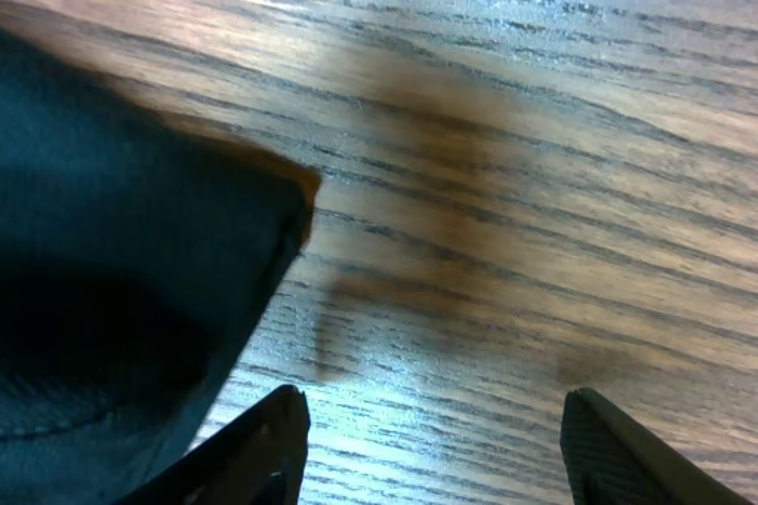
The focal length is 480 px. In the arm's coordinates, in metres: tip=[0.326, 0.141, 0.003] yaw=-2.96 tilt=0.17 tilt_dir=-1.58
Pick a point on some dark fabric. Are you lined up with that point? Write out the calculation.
Dark fabric: at (133, 233)
Where the gripper would land: (431, 378)
Error right in the image ~ -0.059 m
Error up in the image ~ 0.035 m
Image right, in the arm's axes = (cos(yaw), sin(yaw)) = (cos(-2.96), sin(-2.96)) = (-0.984, -0.181)
Image up, in the arm's axes = (-sin(yaw), cos(yaw)) = (0.181, -0.984)
Move = error right * image right + error up * image up = -0.059 * (-0.984, -0.181) + 0.035 * (0.181, -0.984) = (0.064, -0.024) m
Target = tip + move = (0.326, 0.141) + (0.064, -0.024) = (0.390, 0.117) m
Distance to move = sqrt(0.064**2 + (-0.024)**2) = 0.068 m
Lined up (within 0.02 m)? 0.068 >= 0.02, so no
